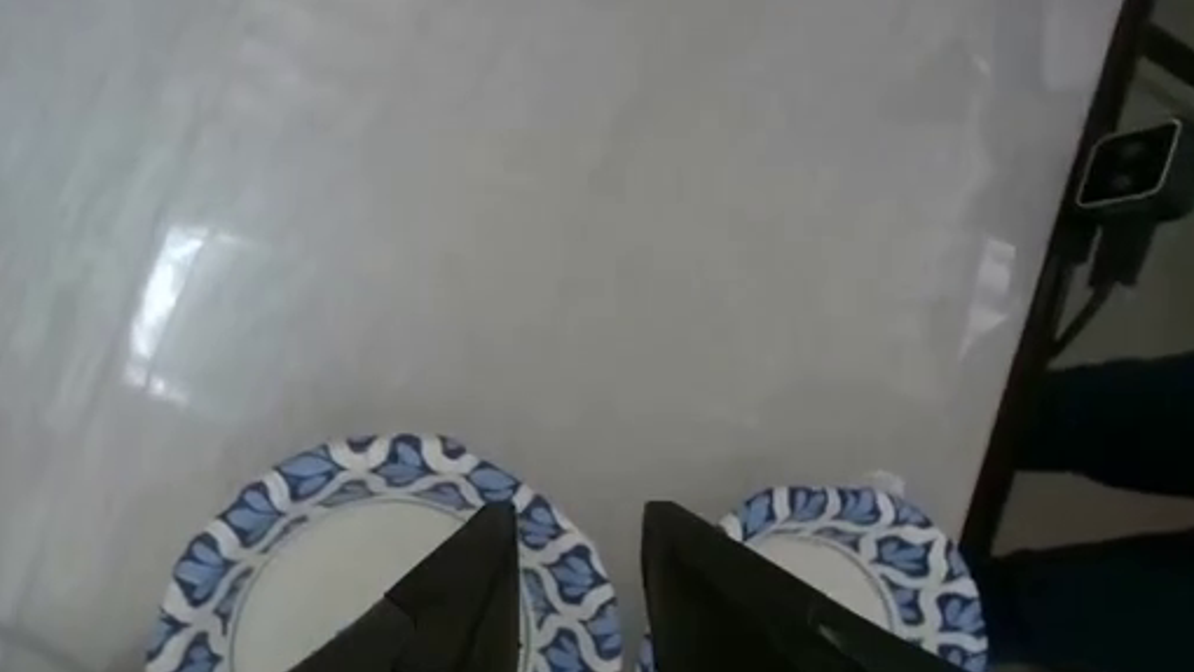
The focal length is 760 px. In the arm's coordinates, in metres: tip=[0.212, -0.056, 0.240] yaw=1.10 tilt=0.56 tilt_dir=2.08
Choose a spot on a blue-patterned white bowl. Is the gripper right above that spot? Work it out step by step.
Blue-patterned white bowl: at (413, 469)
Going straight down, the gripper lands at: (365, 509)
Error right in the picture ~ 0.015 m
Error up in the picture ~ 0.017 m
Picture right, in the arm's axes = (cos(yaw), sin(yaw)) = (cos(1.10), sin(1.10)) = (0.454, 0.891)
Picture up, in the arm's axes = (-sin(yaw), cos(yaw)) = (-0.891, 0.454)
Move = error right * picture right + error up * picture up = 0.015 * (0.454, 0.891) + 0.017 * (-0.891, 0.454) = (-0.008, 0.021) m
New position = tip + move = (0.212, -0.056) + (-0.008, 0.021) = (0.204, -0.035) m
Length of the move = sqrt((-0.008)**2 + 0.021**2) = 0.022 m
Lined up (within 0.02 m)? 0.022 >= 0.02, so no
